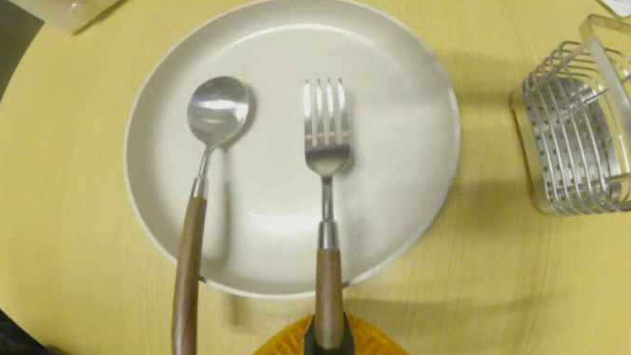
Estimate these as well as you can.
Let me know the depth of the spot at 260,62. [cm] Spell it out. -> twenty centimetres
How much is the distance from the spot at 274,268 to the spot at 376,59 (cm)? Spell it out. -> sixteen centimetres
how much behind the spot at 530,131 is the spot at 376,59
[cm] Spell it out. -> four centimetres
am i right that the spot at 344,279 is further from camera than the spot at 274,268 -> no
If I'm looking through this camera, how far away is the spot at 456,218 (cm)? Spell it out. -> sixteen centimetres
